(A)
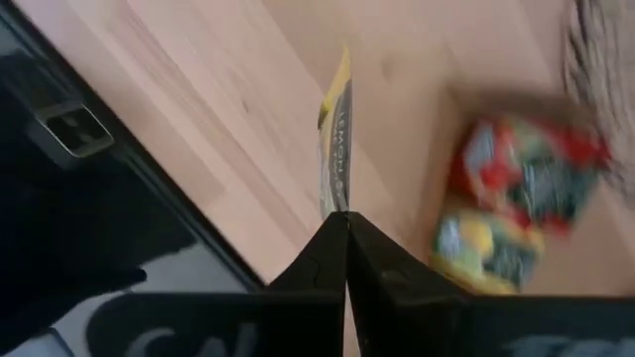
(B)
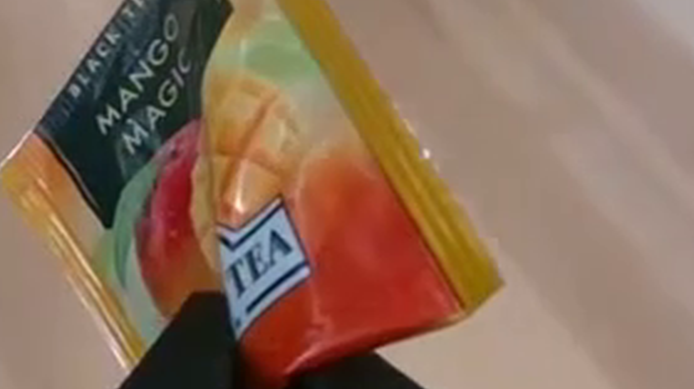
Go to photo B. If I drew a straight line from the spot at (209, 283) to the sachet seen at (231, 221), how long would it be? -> Approximately 0.011 metres
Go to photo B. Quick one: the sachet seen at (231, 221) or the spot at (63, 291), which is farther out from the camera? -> The spot at (63, 291)
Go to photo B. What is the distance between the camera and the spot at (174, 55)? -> Approximately 0.119 metres
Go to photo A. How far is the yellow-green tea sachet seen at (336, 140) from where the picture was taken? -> Approximately 0.123 metres
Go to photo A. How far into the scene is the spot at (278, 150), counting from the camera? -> Approximately 0.288 metres
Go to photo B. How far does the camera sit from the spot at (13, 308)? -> Approximately 0.278 metres
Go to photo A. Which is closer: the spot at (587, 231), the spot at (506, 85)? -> The spot at (506, 85)
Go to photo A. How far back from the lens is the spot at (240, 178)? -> Approximately 0.310 metres
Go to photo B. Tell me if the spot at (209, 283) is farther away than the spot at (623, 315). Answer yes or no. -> No
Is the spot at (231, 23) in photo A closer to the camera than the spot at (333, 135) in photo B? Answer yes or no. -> No
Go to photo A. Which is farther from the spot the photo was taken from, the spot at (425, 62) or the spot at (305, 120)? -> The spot at (305, 120)
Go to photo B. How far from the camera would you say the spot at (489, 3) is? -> Approximately 0.399 metres
